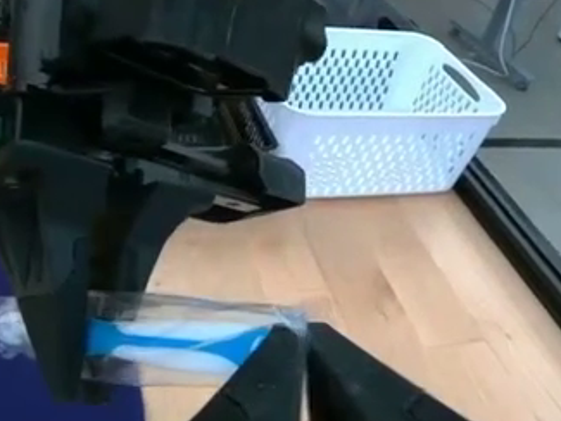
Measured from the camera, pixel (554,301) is 409 mm away.
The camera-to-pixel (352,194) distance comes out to 465 mm.
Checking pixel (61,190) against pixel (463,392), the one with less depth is pixel (61,190).
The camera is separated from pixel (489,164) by 2286 mm.
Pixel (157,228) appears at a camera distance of 187 mm.
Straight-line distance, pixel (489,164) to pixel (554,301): 1993 mm.
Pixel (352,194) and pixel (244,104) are 116 mm apart.
